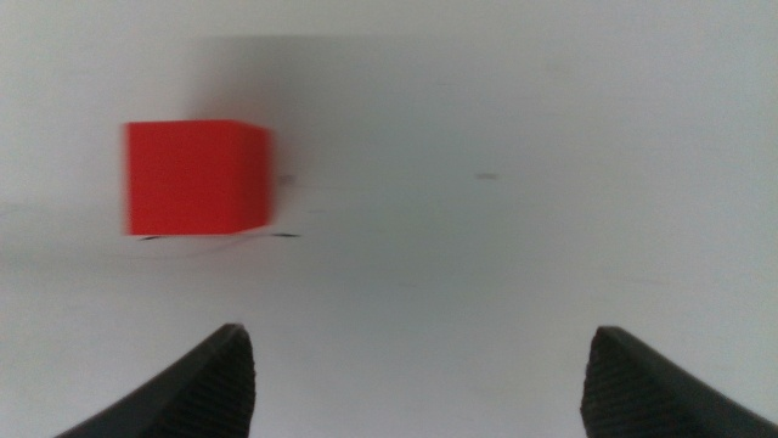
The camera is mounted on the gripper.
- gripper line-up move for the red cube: 3.5 inches left, 0.2 inches up
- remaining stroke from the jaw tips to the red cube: 4.9 inches
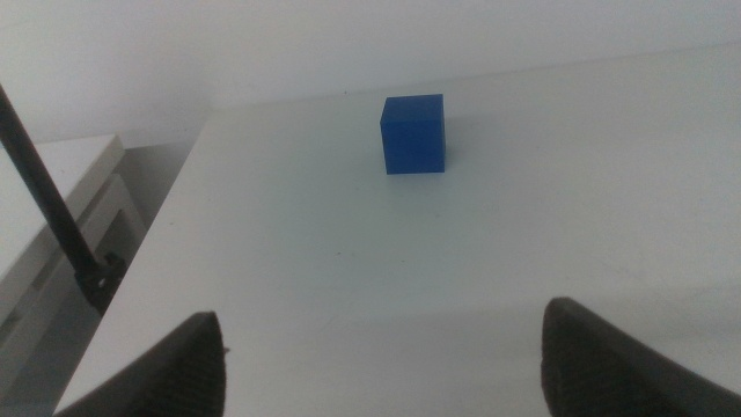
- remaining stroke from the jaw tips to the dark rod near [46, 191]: 11.3 inches
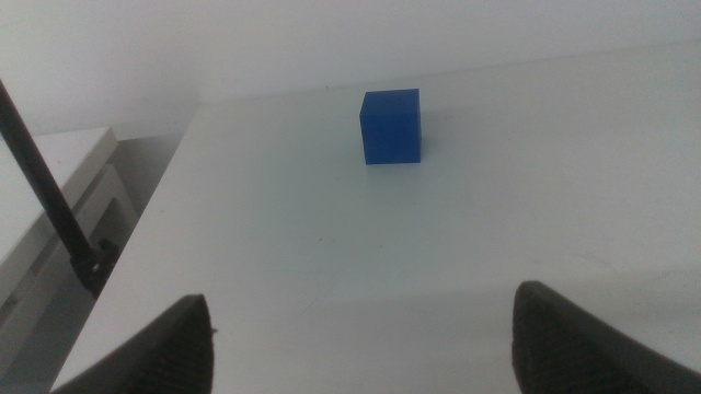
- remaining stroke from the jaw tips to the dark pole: 11.2 inches
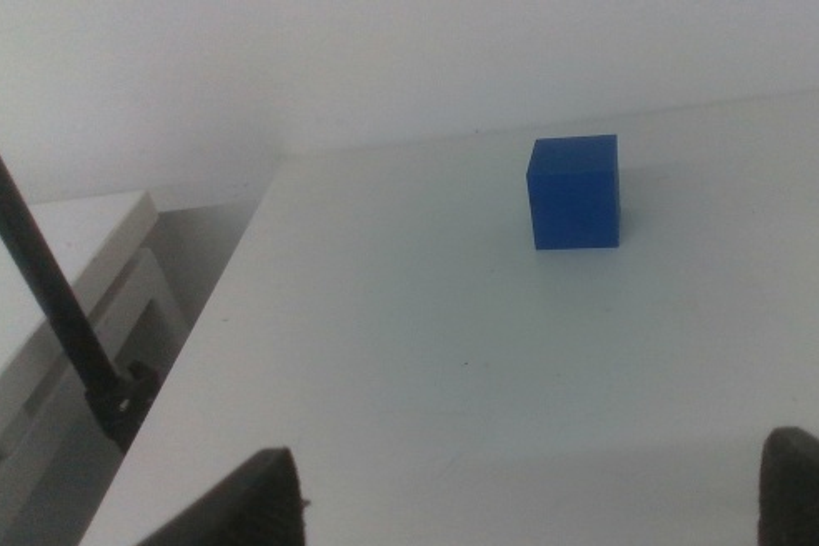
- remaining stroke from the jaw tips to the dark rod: 11.3 inches
